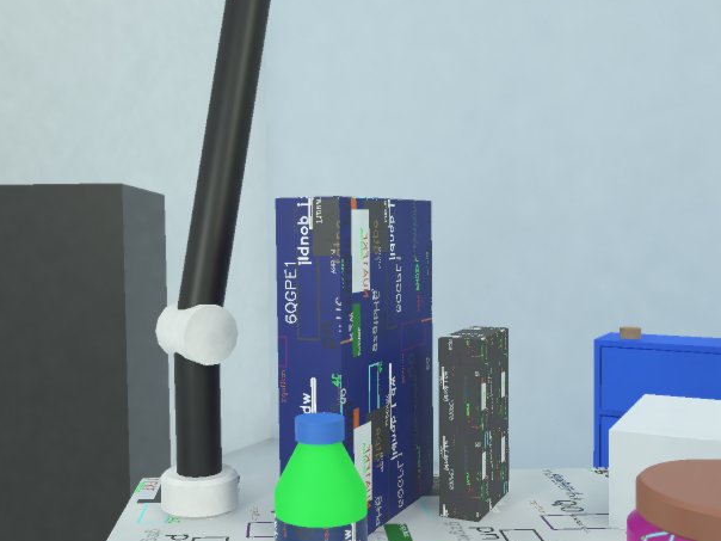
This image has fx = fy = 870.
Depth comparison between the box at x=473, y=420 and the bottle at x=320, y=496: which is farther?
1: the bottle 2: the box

2: the box

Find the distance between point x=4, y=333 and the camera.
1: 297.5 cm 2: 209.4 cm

2: 209.4 cm

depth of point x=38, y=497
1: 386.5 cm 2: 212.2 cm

2: 212.2 cm

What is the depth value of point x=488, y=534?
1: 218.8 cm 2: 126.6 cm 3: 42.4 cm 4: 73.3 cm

4: 73.3 cm

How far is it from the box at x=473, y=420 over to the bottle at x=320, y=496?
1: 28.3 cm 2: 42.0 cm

1: 28.3 cm

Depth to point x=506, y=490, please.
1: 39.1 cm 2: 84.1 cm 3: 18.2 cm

2: 84.1 cm

